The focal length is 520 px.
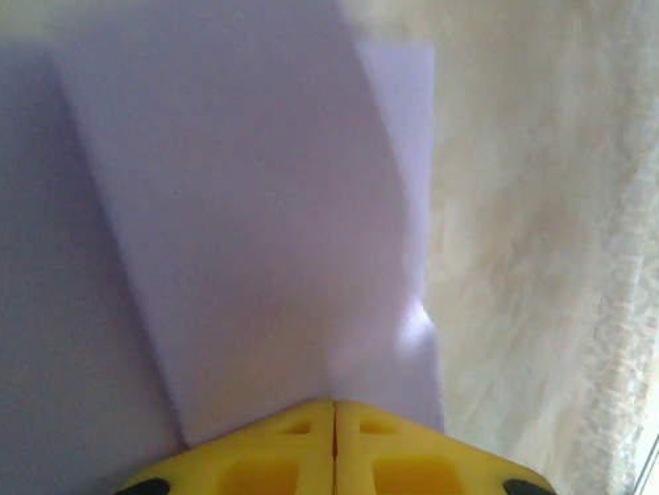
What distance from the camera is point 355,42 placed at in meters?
0.087

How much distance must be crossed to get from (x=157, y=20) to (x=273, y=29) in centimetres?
1.8

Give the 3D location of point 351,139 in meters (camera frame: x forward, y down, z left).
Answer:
(0.091, -0.019, -0.004)

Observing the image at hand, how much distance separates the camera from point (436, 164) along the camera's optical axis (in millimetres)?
113

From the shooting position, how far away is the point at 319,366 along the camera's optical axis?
0.096 meters

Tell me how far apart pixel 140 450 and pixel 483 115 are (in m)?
0.102

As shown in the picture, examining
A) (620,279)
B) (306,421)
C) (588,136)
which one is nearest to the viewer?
(306,421)

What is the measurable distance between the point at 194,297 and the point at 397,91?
0.055m

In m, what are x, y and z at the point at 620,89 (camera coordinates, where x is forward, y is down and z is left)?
(0.206, -0.064, -0.117)

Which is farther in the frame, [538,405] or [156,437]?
[538,405]

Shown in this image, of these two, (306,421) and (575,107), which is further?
(575,107)

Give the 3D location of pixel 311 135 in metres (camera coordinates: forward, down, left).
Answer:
(0.084, -0.018, 0.003)

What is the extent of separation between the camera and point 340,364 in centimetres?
10.1

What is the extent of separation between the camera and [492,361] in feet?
0.514

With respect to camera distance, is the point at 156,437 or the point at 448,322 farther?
the point at 448,322

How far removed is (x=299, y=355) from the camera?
0.300 ft

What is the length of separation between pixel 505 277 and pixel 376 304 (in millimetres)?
64

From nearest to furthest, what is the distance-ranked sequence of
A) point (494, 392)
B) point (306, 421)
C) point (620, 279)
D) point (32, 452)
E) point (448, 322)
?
point (32, 452)
point (306, 421)
point (448, 322)
point (494, 392)
point (620, 279)

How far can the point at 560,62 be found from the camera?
15.5 centimetres

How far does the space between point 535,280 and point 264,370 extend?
117mm

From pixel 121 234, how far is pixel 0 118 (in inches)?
0.71

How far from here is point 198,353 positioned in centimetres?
7.5

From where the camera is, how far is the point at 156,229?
67 mm
